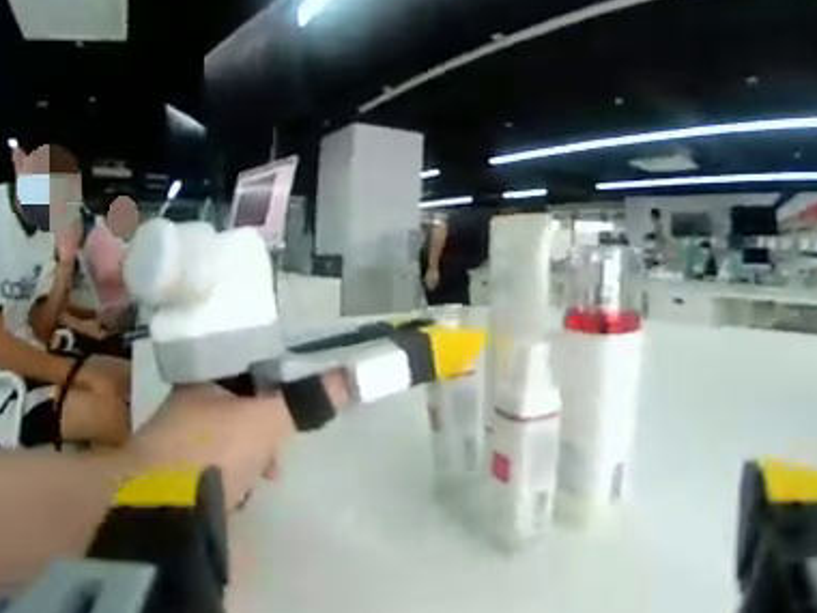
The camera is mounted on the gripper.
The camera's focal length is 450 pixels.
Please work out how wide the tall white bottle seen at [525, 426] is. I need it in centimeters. 3.4 centimeters.
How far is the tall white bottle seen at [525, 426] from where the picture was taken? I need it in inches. 8.1 inches.
